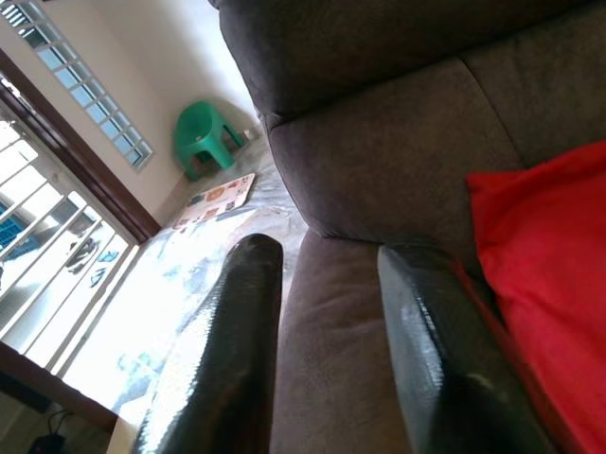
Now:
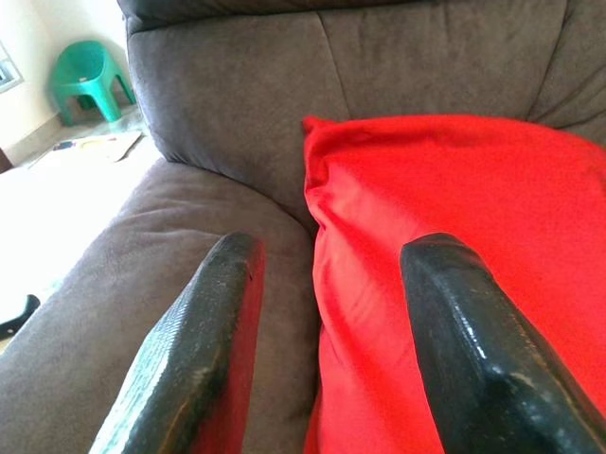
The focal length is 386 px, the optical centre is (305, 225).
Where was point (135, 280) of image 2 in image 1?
[347, 395]
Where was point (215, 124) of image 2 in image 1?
[371, 199]
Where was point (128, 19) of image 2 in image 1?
[266, 116]
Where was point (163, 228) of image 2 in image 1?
[348, 322]
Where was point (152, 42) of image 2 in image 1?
[293, 132]
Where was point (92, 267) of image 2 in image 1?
[297, 377]
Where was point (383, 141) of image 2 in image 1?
[575, 183]
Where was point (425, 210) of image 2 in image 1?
out of view
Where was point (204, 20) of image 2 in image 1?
[341, 100]
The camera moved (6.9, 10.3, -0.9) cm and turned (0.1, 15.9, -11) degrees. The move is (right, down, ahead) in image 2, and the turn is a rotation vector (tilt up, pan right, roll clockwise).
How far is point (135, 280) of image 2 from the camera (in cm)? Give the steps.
Match in image 1: (347, 395)
Lens distortion: small
With the camera's turn undone = (347, 395) rotated by (-0.1, -15.9, 11) degrees = (205, 394)
Disparity in y = 394 - 280 = 114 px
Pixels from centre = 394 - 225 = 169 px
Depth = (focal length · move down - pixels from centre · move ahead) / disparity = (386 · 10.3 - 169 · (-0.9)) / 114 = (3975.8 - (-152.1)) / 114 = 4127.9 / 114 = 36.2 cm
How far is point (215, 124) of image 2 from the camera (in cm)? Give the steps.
Match in image 1: (371, 199)
Lens distortion: small
With the camera's turn undone = (371, 199) rotated by (-0.1, -15.9, 11) degrees = (267, 203)
Disparity in y = 203 - 124 = 79 px
Pixels from centre = 203 - 225 = -22 px
Depth = (focal length · move down - pixels from centre · move ahead) / disparity = (386 · 10.3 - (-22) · (-0.9)) / 79 = (3975.8 - 19.8) / 79 = 3956 / 79 = 50.1 cm
